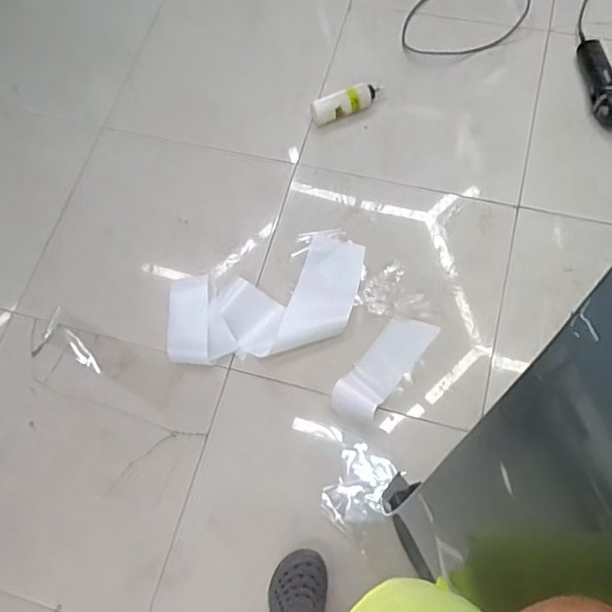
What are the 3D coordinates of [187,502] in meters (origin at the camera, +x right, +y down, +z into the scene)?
(-0.252, 0.416, 1.163)

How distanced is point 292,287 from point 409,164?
18.20 inches

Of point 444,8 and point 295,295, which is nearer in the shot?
point 295,295

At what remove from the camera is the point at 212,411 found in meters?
1.213

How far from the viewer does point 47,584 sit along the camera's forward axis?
46.80 inches

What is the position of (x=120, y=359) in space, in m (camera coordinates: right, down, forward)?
(-0.424, 0.122, 1.251)

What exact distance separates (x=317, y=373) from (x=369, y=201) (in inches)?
17.48

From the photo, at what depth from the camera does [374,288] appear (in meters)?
1.275

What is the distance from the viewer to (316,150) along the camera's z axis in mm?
1365

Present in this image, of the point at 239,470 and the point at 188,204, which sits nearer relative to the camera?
the point at 239,470

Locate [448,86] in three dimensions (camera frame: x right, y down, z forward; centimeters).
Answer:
(37.9, -58.5, 145.9)

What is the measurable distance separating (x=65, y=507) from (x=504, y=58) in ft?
5.098

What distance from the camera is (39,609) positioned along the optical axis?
1.178 meters

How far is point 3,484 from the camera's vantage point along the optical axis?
3.922 ft

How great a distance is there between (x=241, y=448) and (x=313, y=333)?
0.300 metres

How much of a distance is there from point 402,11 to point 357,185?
551mm

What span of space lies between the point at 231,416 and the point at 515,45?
1.215m

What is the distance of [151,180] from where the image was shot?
149.7 cm

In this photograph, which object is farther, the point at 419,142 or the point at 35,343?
the point at 419,142

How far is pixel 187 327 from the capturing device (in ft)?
3.936

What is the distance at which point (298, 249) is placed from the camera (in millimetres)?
1316
